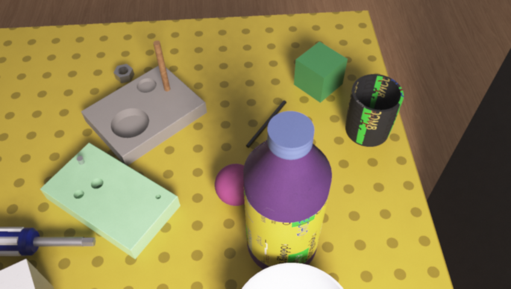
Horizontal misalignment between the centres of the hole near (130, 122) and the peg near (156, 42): 0.058 m
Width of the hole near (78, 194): 0.010 m
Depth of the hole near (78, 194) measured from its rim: 0.008 m
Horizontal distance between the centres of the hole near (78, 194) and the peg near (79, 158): 0.037 m
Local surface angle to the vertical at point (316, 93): 0 deg
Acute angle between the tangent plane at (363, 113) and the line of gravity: 0 deg
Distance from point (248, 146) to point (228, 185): 0.076 m
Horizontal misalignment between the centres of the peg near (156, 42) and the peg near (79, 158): 0.122 m
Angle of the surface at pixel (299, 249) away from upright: 0 deg
